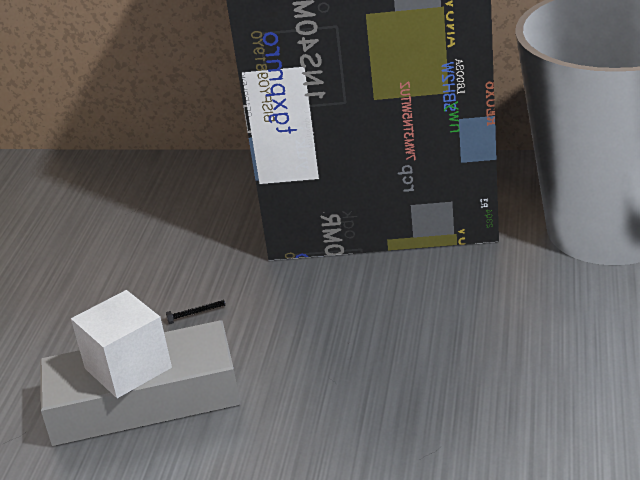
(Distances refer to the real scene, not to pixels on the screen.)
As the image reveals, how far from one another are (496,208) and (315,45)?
10.8cm

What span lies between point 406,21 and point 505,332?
0.420ft

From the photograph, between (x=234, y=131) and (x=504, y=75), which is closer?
(x=504, y=75)

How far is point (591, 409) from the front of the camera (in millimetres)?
437

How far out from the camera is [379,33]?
1.559 ft

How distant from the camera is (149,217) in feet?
1.90

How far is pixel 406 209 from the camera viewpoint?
0.52 metres

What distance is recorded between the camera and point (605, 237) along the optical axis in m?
0.50

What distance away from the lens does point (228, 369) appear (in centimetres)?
44.9

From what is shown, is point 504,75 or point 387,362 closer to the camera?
point 387,362

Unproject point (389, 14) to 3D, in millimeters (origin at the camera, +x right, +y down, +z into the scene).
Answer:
(27, -88, 471)

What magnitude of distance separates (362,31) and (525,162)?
0.14 metres

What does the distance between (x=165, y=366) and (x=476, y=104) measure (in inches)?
6.44

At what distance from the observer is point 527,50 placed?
0.47m

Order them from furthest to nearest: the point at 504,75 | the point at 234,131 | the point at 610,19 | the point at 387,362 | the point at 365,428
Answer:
1. the point at 234,131
2. the point at 504,75
3. the point at 610,19
4. the point at 387,362
5. the point at 365,428

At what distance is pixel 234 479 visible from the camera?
1.402ft

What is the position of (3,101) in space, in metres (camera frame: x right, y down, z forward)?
(-0.166, -0.073, 0.636)
